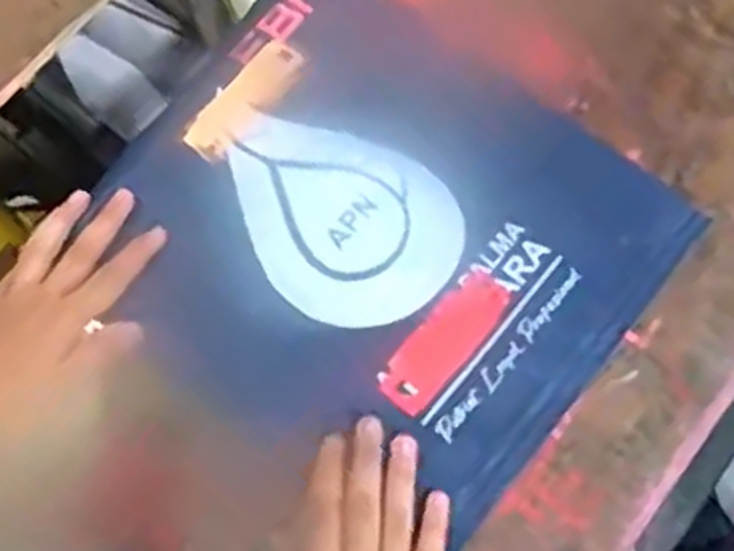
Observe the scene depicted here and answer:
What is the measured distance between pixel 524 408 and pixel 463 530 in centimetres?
8.3

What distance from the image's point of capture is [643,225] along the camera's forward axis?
633 mm

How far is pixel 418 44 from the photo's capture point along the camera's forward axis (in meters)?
0.683

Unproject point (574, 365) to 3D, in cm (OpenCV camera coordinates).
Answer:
(12.9, 5.6, 60.2)

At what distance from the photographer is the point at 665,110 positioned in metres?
0.663

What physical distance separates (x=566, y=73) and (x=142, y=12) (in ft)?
2.899

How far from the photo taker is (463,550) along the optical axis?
56.7 centimetres

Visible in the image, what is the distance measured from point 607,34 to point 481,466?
31.5cm

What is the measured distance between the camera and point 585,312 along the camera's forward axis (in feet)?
2.017

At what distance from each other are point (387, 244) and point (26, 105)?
40.55 inches

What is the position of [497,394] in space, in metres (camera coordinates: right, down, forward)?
(0.080, 0.073, 0.595)

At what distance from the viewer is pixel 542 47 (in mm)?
678

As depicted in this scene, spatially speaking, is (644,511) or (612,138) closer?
(644,511)

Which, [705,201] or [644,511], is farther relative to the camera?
[705,201]

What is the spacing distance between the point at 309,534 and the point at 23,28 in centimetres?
39.9

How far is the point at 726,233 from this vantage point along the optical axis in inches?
24.96

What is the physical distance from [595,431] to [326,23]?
0.336 meters

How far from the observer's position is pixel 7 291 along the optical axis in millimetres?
600

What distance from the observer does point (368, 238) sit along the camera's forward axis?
62.9 cm

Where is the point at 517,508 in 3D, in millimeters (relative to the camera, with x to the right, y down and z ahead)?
(90, 138, 573)

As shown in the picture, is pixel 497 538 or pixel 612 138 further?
pixel 612 138
